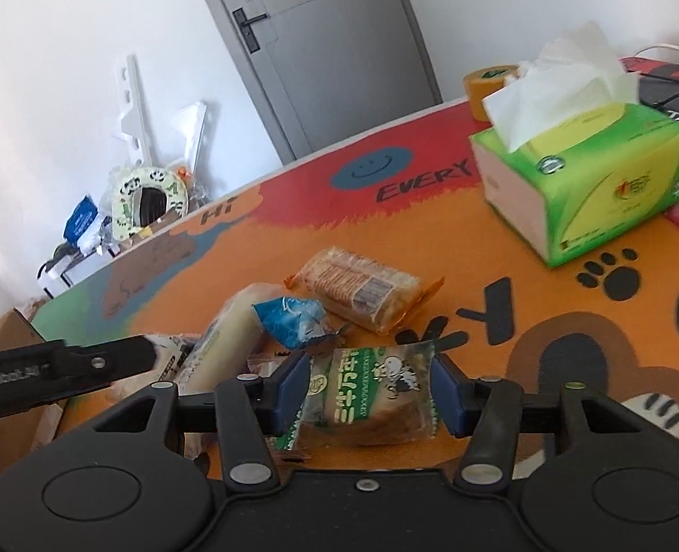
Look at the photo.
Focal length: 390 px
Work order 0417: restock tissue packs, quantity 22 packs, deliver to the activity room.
Question: From the camera's point of view, which is nearer: the point at (x=182, y=178) or the point at (x=479, y=154)?
Answer: The point at (x=479, y=154), by the look of it.

Question: Give me the range from the camera to the green tissue box at (x=589, y=187). (Unit: centimeters)
Answer: Close to 17.6cm.

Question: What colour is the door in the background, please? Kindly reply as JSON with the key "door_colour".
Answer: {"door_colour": "grey"}

Question: Compute the depth of the green-labelled cracker pack at (x=371, y=401) in camera coordinates. (Unit: centimeters)
Answer: About 17.0cm from the camera.

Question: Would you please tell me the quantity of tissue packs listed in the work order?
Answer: The work order lists 22 packs.

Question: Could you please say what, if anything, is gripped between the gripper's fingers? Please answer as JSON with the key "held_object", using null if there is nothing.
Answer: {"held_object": null}

Question: How far is the green tissue box at (x=589, y=187) away from the green-labelled cracker pack at (x=371, y=401)? (Unit: centimeters)
Answer: Around 15.6cm, point to point.

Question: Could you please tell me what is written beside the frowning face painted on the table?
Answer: The face is smiling; it says "EVERY".

